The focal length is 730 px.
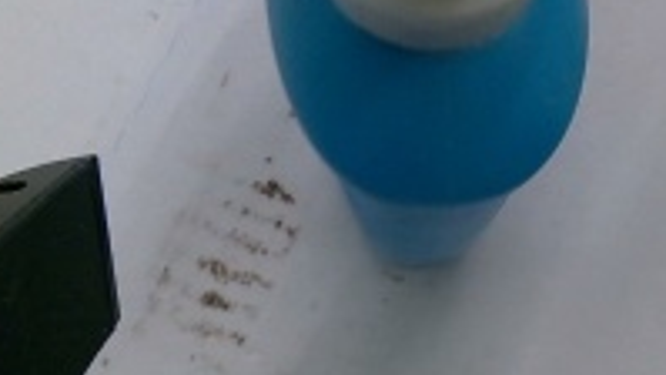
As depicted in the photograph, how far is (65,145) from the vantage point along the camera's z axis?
28.4 centimetres

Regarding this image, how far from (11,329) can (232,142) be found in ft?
0.662

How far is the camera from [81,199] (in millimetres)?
95

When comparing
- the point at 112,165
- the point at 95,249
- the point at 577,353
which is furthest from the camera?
the point at 112,165

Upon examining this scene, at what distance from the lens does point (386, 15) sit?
0.088 m

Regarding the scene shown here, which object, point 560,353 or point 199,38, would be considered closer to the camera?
point 560,353

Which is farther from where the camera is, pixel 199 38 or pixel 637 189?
pixel 199 38

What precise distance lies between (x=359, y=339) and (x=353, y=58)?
17.9 cm

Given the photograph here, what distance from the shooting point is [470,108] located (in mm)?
103

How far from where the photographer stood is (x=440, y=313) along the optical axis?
0.865 ft

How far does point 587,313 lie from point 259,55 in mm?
157

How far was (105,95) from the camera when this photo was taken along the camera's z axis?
28.6 centimetres

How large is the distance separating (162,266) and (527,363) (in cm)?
13.8

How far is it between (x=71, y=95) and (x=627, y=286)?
0.726 ft

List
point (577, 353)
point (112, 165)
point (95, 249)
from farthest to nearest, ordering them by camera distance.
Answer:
point (112, 165) → point (577, 353) → point (95, 249)

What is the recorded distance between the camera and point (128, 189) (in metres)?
0.280

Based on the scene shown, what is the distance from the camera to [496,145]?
10.8 centimetres

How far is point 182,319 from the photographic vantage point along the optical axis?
27.1 cm

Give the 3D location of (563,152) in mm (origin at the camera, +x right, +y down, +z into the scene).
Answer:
(87, -13, 268)

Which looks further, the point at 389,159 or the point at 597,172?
the point at 597,172

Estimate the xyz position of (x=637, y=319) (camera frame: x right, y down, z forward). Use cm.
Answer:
(11.1, 4.8, 25.7)

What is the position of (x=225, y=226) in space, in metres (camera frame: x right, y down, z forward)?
(-0.039, 0.014, 0.275)

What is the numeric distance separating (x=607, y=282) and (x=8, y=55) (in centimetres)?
24.4
